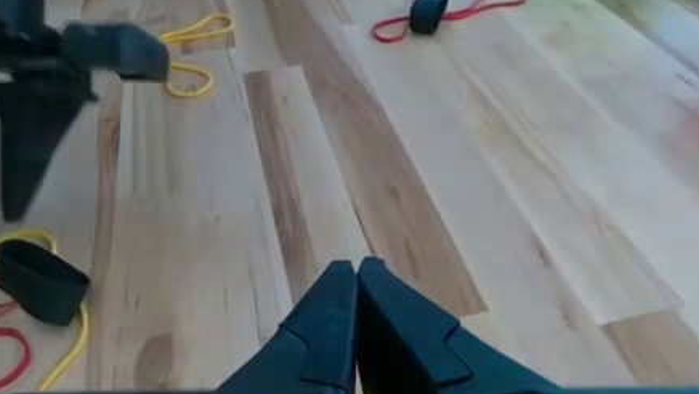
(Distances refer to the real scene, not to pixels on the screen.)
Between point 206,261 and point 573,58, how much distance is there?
0.30 metres

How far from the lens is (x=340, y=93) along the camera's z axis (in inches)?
14.35

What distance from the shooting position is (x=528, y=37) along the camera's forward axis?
1.362 feet

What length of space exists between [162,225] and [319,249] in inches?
3.48

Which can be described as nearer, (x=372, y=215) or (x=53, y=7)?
(x=372, y=215)

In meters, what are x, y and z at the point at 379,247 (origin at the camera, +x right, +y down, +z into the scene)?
(0.015, 0.026, 0.271)

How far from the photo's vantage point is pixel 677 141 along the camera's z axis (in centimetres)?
33.0

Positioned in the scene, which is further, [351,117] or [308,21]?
[308,21]

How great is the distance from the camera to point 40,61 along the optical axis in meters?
0.23

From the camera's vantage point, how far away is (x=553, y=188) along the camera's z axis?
30.2cm

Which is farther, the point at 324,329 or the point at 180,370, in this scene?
the point at 180,370

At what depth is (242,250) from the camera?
0.879 feet

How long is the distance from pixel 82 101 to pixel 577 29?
369 mm

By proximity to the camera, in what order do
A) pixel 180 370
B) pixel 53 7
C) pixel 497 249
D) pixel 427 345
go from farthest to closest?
pixel 53 7, pixel 497 249, pixel 180 370, pixel 427 345

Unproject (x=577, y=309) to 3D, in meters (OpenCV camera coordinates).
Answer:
(0.105, 0.052, 0.248)

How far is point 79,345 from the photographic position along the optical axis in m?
0.23

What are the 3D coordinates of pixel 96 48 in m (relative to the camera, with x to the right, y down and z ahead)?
(-0.112, -0.066, 0.221)

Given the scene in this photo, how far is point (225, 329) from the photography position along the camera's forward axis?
23.7 centimetres

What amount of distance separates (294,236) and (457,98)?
16.0cm

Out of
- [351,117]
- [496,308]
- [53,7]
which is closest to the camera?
[496,308]

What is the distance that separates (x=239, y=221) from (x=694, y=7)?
0.42 m

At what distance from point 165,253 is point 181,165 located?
0.224ft

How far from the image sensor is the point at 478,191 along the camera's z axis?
300 millimetres
